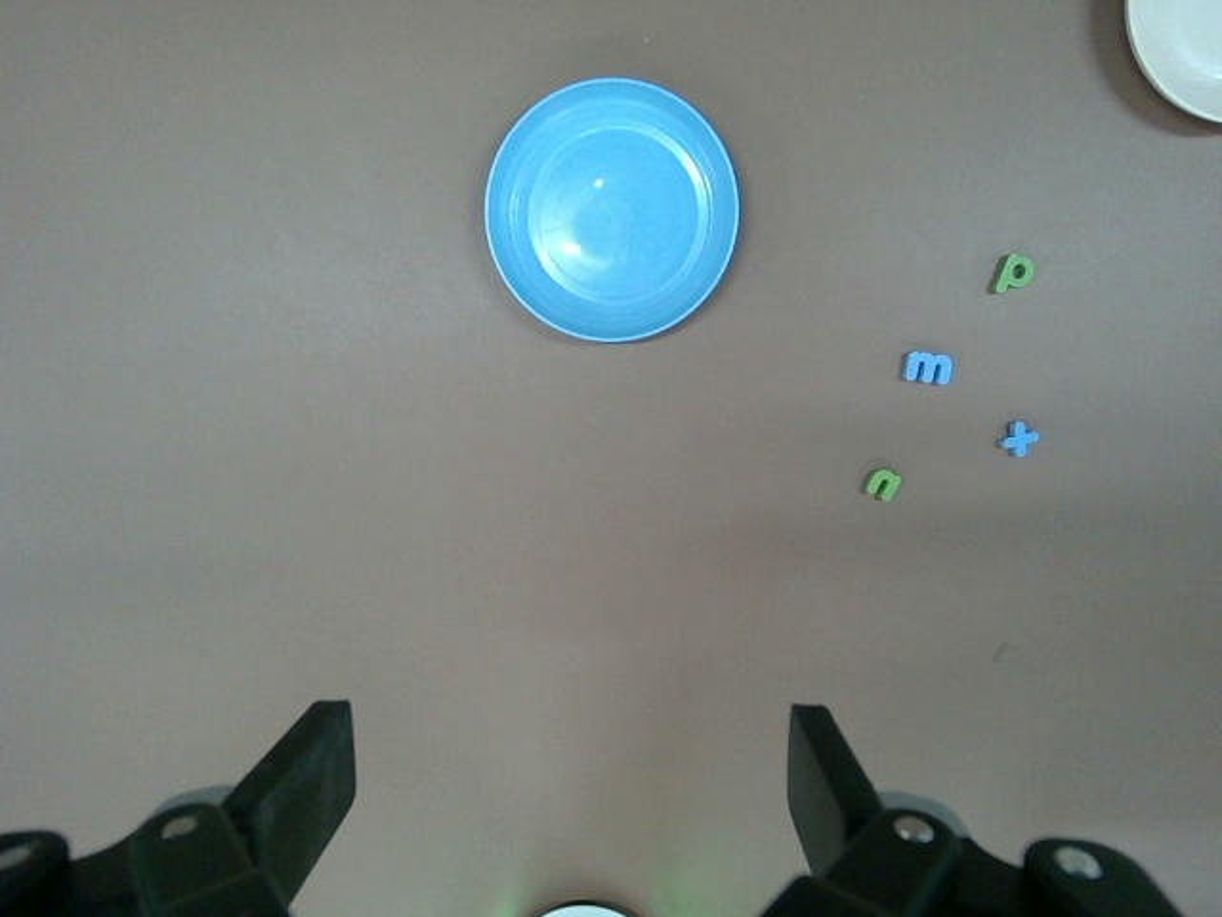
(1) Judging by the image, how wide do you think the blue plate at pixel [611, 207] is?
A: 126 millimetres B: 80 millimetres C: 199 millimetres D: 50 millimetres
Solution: C
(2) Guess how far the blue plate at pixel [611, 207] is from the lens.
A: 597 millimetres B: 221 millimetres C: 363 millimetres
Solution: A
